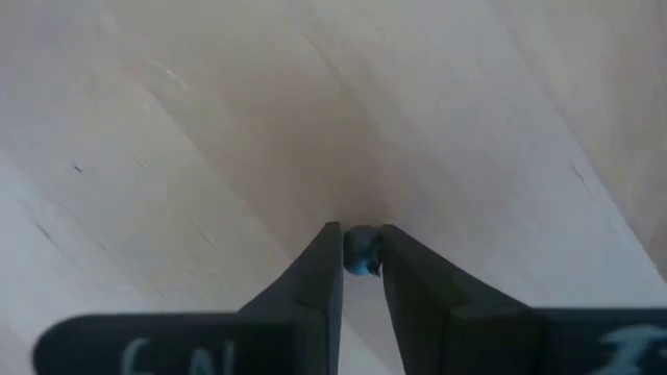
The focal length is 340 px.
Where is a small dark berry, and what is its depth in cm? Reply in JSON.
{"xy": [362, 250], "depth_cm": 9.8}
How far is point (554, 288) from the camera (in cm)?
10.5
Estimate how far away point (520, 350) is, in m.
0.04
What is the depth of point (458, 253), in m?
0.10
